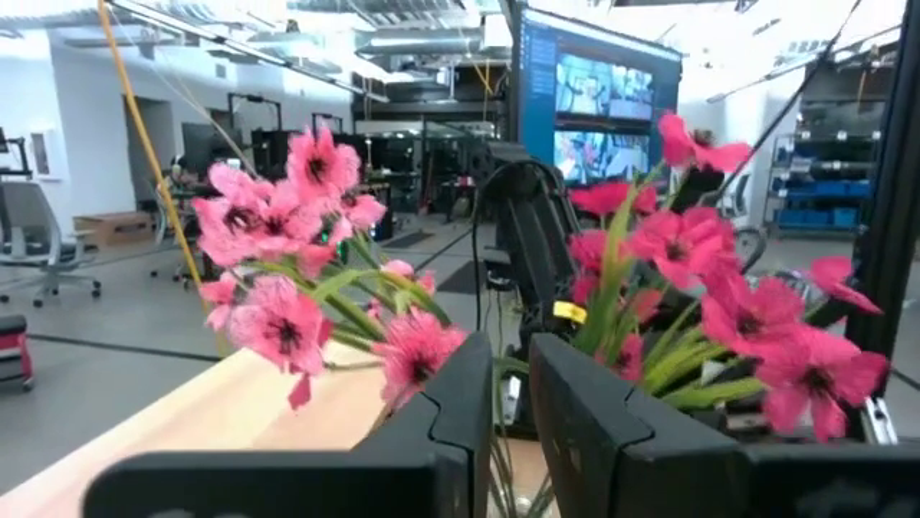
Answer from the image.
What's the straight-line gap from fingertip to the red-pink flowers at pixel (289, 259) in centimetres? Use a full sentence.
=> The straight-line distance between the gripper tips and the red-pink flowers at pixel (289, 259) is 12.8 cm.
